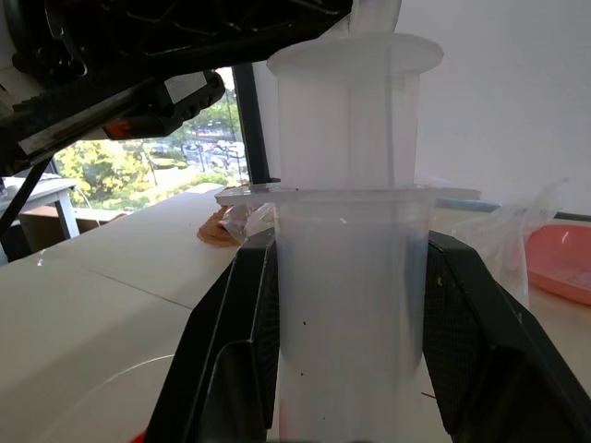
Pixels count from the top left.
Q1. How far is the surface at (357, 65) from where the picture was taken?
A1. Around 7.1 cm.

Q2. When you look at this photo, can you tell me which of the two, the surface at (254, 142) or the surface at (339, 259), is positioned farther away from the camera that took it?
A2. The surface at (254, 142).

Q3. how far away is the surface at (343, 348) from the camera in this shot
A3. It's roughly 8.2 cm from the lens.

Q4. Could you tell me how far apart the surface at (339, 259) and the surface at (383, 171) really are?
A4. About 2.0 cm apart.

